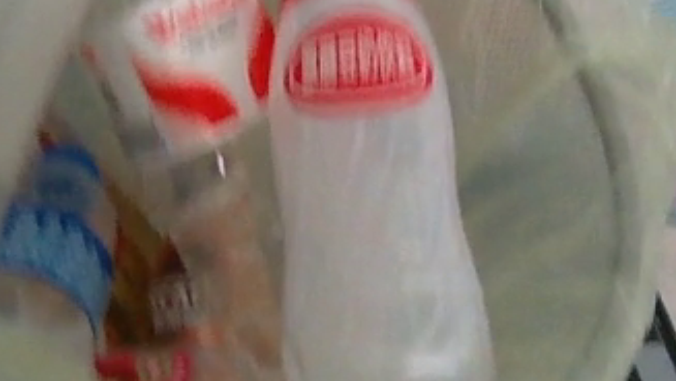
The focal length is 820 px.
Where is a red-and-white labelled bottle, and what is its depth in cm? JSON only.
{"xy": [203, 56], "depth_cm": 26.1}
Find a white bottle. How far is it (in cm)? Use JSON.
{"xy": [375, 212], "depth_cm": 21.3}
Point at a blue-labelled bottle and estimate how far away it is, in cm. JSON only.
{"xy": [58, 253], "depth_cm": 26.4}
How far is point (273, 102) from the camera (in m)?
0.249
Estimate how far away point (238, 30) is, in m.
0.267
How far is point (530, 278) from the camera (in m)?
0.241
